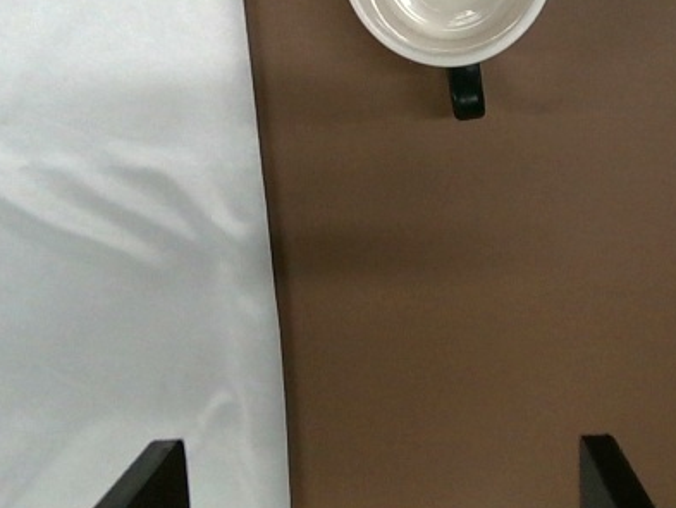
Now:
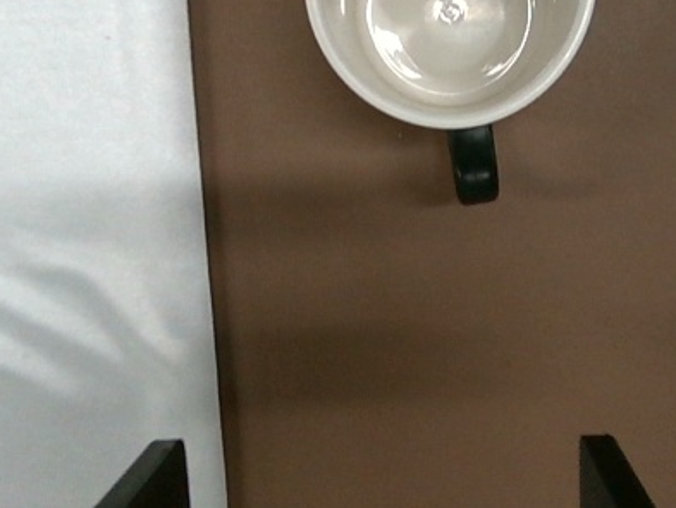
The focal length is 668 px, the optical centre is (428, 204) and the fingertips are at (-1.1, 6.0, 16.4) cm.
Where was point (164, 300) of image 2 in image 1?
[228, 193]
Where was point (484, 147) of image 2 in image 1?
[473, 78]
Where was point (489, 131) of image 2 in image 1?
[478, 67]
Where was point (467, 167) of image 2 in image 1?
[460, 93]
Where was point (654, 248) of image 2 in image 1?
[610, 154]
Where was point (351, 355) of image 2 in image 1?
[375, 237]
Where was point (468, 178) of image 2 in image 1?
[462, 101]
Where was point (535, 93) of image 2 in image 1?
[510, 41]
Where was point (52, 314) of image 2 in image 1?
[141, 203]
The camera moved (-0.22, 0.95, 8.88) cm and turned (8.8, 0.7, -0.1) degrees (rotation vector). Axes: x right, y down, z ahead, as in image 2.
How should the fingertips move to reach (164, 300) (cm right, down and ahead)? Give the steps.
Match in image 1: (228, 193)
Lens distortion: small
Corrected for the turn = (228, 193) rotated by (-8.8, -0.7, 0.1) degrees = (217, 296)
Parallax in x = 217 - 164 = 53 px
Pixels from centre = 217 - 428 = -211 px
Depth = (focal length · move right - pixels from centre · move ahead) / parallax = (668 · (-0.22) - (-211) · 8.88) / 53 = (-146.96 - (-1873.68)) / 53 = 1726.72 / 53 = 32.6 cm
Right of the camera ≈ -13.0 cm
Down from the camera ≈ 4.7 cm
From the fingertips = (right, down, depth) - fingertips = (-13.0, 4.7, 32.6) - (-1.1, 6.0, 16.4) = (-11.9, -1.3, 16.2) cm
Between the fingers? no
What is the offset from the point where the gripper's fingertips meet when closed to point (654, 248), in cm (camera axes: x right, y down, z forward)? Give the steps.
Match in image 1: (610, 154)
Lens distortion: small
Corrected for the turn = (610, 154) rotated by (-8.8, -0.7, 0.1) degrees = (601, 257)
Parallax in x = 601 - 654 = -53 px
Pixels from centre = 601 - 428 = 173 px
Depth = (focal length · move right - pixels from centre · move ahead) / parallax = (668 · (-0.22) - 173 · 8.88) / (-53) = (-146.96 - 1536.24) / (-53) = -1683.2 / (-53) = 31.8 cm
Right of the camera = (x - centre x) · depth / focal length = (654 - 428) · 31.8 / 668 = 10.8 cm
Down from the camera = (y - centre y) · depth / focal length = (248 - 204) · 31.8 / 668 = 2.1 cm
From the fingertips = (right, down, depth) - fingertips = (10.8, 2.1, 31.8) - (-1.1, 6.0, 16.4) = (11.9, -3.9, 15.4) cm
Between the fingers? no
